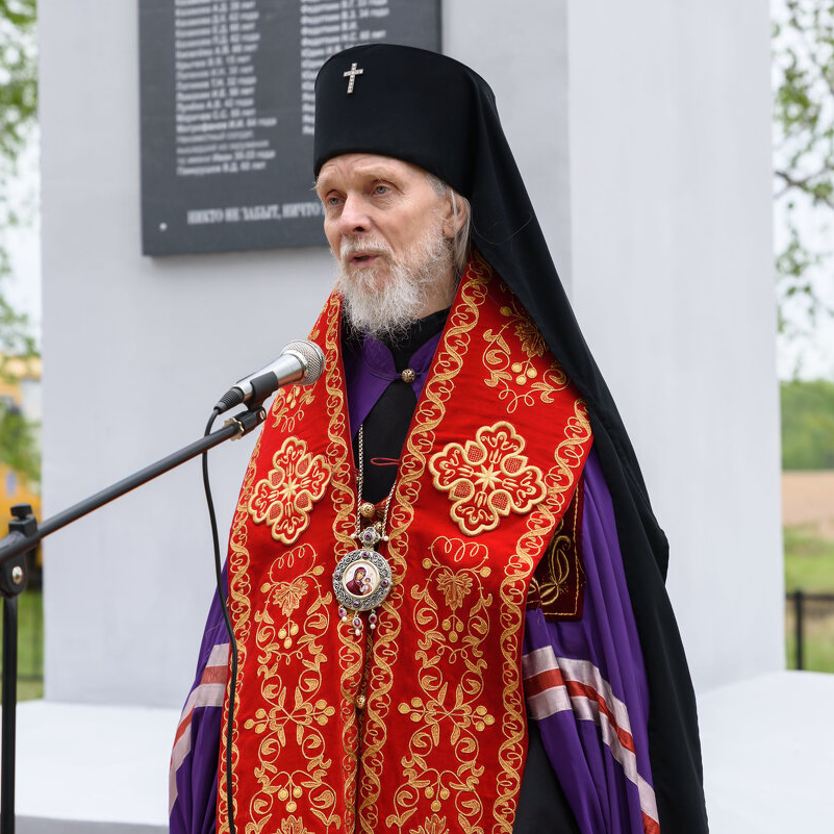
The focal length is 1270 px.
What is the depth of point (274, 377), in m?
2.092
